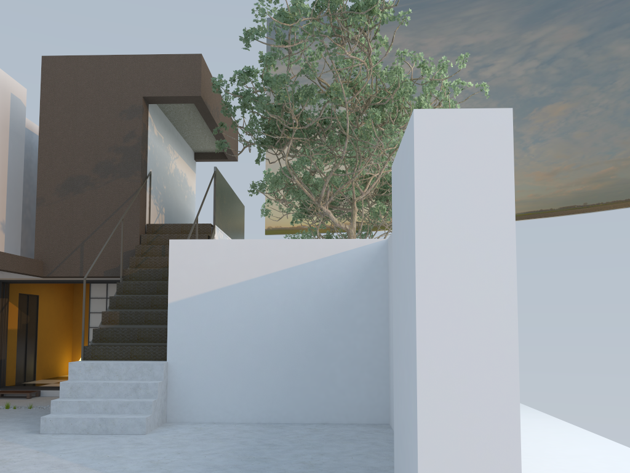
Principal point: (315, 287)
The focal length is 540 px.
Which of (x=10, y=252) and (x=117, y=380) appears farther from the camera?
(x=10, y=252)

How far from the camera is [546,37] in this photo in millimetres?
18267

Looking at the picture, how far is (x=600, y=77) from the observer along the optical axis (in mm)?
17110

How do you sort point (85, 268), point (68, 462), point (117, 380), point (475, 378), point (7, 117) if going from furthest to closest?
1. point (7, 117)
2. point (85, 268)
3. point (117, 380)
4. point (68, 462)
5. point (475, 378)

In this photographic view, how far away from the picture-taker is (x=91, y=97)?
9.15m

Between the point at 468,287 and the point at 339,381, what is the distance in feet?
13.6

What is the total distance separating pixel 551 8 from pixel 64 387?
19.2 metres

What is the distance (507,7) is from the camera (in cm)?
1904

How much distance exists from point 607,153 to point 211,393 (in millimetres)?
15537

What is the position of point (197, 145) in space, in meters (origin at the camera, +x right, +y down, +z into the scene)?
(-2.62, -3.17, 12.13)

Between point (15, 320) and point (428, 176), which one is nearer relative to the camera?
point (428, 176)

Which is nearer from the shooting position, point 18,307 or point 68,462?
point 68,462

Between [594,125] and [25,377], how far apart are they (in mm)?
17310

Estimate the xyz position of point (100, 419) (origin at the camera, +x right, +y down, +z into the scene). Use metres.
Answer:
(-2.32, 1.43, 5.89)

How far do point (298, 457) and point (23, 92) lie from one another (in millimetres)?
9375

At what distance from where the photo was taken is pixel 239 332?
6.67 m

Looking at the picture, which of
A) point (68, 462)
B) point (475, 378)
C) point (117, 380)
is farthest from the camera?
point (117, 380)

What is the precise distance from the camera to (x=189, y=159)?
39.8 ft

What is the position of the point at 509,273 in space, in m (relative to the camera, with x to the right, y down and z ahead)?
(0.94, -0.07, 2.62)

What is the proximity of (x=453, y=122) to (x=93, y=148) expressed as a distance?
7.92 meters

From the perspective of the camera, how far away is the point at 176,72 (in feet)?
30.0

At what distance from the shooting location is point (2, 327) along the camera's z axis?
9.69 m

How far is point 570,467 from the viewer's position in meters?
7.46
